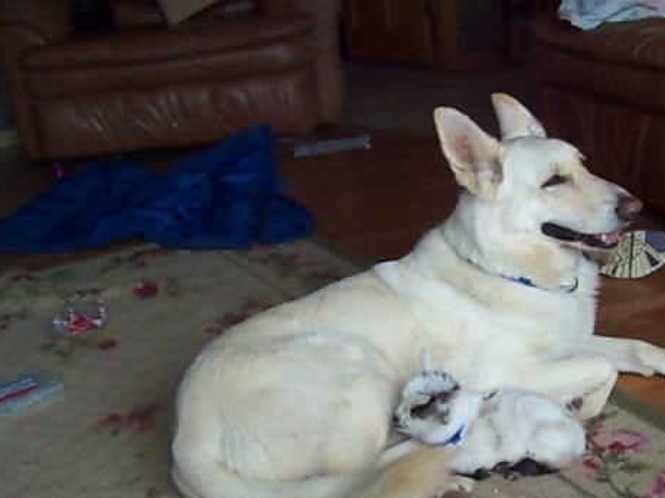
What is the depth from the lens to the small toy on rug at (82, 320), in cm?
266.6
